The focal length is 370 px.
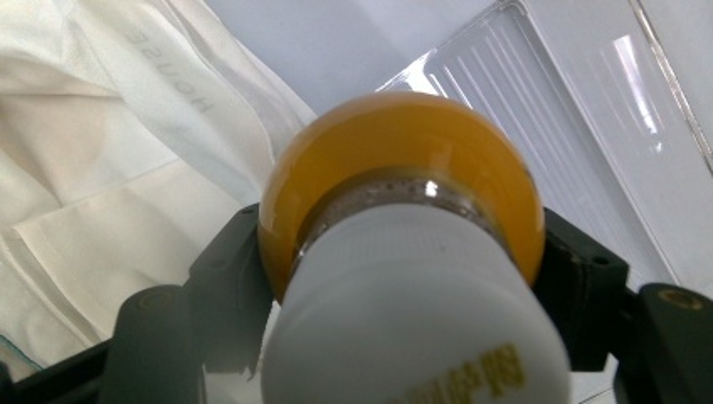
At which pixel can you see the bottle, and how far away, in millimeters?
(396,143), 77 millimeters

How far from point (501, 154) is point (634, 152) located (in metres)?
0.22

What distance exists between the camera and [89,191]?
259 mm

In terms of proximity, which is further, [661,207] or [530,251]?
[661,207]

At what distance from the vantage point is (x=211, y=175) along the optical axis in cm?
20.5

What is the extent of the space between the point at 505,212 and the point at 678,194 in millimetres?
253

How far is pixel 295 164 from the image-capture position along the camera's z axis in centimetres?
8.1

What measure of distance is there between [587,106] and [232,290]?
0.822 ft

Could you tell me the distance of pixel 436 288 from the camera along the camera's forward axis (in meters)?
0.05

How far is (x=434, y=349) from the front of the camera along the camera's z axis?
51mm

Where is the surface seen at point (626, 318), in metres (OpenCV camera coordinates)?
(0.053, 0.023, 0.071)

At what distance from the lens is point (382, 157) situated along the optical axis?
77 mm

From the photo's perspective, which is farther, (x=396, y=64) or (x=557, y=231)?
(x=396, y=64)

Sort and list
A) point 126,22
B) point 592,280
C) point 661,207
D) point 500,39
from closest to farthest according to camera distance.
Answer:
1. point 592,280
2. point 126,22
3. point 500,39
4. point 661,207

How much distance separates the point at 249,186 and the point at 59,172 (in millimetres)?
177

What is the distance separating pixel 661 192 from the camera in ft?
0.81

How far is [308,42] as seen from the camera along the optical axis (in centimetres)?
23.2

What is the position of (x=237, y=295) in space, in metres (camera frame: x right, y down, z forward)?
(-0.024, 0.019, 0.075)
